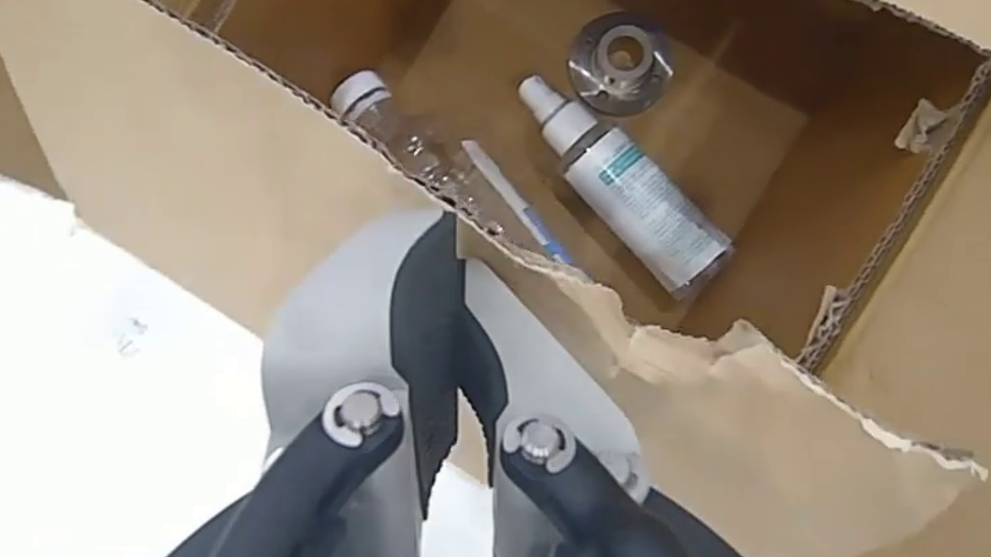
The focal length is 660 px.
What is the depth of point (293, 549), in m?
0.07
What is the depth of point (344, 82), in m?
0.34
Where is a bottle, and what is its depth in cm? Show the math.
Pixel: (606, 170)
Edge pixels: (521, 82), (710, 276)
Apparent size = sqrt((710 - 521)^2 + (276 - 82)^2) = 271 px
Actual size ≈ 14.0 cm
Distance from the camera = focal length * actual size / apparent size = 660 * 14.0 / 271 = 34.1 cm
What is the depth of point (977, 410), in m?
0.18
